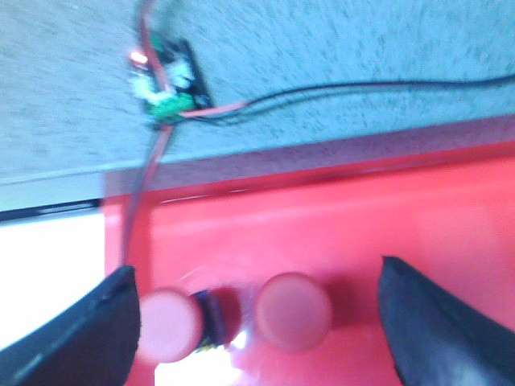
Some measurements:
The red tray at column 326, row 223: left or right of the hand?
Right.

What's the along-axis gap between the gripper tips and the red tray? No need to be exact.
158 millimetres.

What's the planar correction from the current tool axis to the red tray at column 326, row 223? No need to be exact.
Right: 47 millimetres, down: 55 millimetres.

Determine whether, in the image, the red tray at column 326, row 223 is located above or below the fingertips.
Above.

